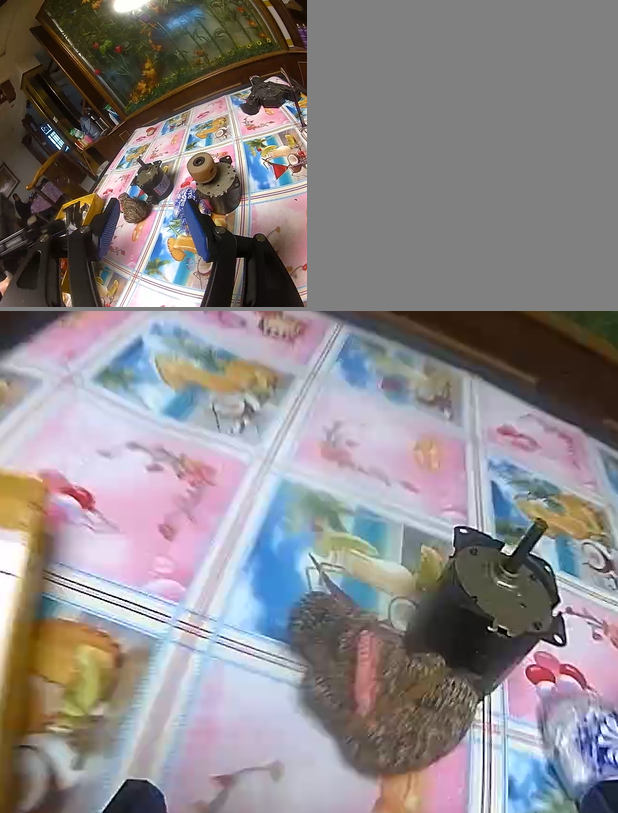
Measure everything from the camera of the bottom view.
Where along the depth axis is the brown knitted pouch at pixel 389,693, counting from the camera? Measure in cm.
22 cm from the camera.
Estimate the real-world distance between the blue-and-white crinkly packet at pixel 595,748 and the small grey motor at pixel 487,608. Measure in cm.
That's roughly 10 cm.
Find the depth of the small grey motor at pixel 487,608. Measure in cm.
Estimated at 25 cm.
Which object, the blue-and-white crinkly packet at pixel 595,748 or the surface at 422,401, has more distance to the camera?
The surface at 422,401 sits farther back.
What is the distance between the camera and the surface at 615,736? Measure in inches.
10 in, roughly.
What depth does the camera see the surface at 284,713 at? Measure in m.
0.25 m or so.
